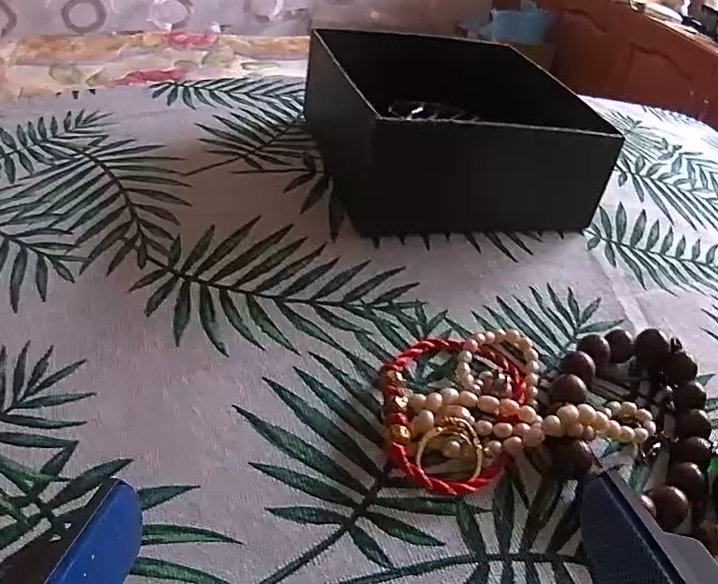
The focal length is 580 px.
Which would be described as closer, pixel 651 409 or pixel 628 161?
pixel 651 409

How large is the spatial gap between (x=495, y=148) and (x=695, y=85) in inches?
58.86

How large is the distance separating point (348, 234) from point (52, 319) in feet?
0.423

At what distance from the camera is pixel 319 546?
5.64 inches

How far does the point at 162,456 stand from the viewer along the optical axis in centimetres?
15.7

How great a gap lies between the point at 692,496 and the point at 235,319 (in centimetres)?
17.1

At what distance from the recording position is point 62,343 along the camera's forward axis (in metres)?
0.183

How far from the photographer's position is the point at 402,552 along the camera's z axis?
0.145 meters

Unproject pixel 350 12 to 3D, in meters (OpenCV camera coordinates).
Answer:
(-0.035, -1.067, 2.019)

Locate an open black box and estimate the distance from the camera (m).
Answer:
[457,134], 0.224 m

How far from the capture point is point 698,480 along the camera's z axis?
0.525 feet

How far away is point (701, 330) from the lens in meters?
0.237

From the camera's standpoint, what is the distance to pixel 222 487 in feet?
0.501

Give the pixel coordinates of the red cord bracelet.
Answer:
(439,415)

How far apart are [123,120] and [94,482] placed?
0.786 ft

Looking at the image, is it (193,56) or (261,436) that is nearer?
(261,436)

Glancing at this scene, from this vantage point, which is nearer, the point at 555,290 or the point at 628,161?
the point at 555,290

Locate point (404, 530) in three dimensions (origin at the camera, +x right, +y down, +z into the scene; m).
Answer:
(0.013, 0.066, 0.150)

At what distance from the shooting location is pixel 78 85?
3.421 feet
